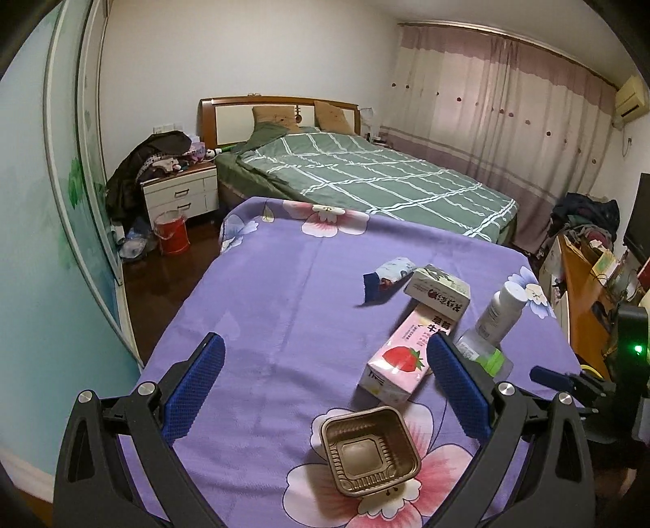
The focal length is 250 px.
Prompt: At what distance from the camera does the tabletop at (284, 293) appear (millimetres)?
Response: ~315 mm

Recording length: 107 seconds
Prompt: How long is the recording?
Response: 107 seconds

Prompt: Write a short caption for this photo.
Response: A robot gripper faces a purple floral surface with a few small items on it in a bedroom.

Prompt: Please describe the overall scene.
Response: The view is of a bedroom, with a surface covered in purple floral fabric in the foreground holding boxes, a white bottle and an empty tray. Behind it are a bed with a green patterned cover, a white bedside cabinet and long curtains. A cluttered wooden desk stands on the right, and black gripper parts with blue pads show at the bottom.

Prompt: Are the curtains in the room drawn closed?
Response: Yes, the curtains are drawn across the window.

